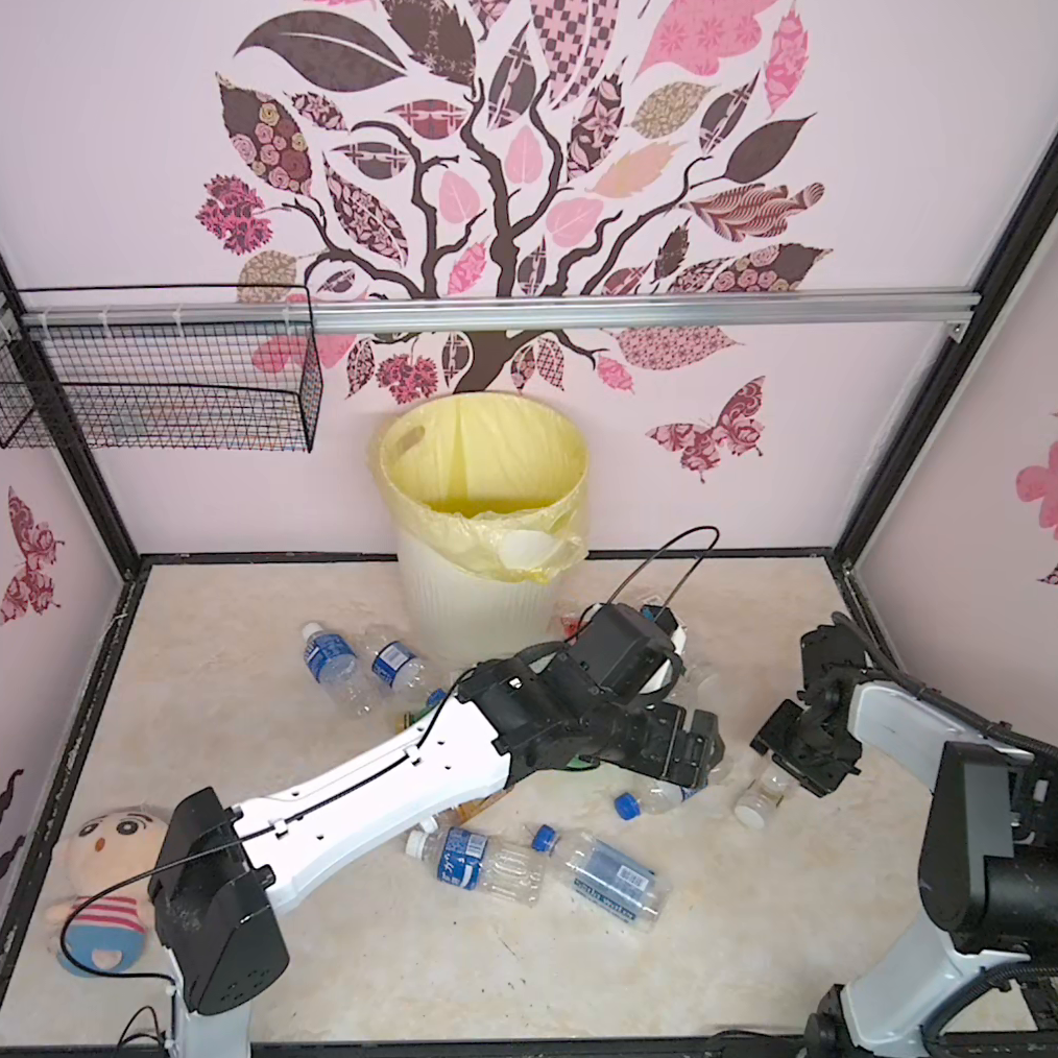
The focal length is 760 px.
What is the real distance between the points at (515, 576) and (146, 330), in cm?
54.4
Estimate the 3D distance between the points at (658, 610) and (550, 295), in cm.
50.4
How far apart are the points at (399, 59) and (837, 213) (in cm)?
53.3
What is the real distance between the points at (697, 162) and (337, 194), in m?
0.402
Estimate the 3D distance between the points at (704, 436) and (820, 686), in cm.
53.4
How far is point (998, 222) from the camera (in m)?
0.889
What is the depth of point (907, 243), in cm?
91.5
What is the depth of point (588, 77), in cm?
77.1
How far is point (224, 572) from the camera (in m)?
1.199
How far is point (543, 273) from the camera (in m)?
0.930
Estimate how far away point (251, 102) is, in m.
0.776
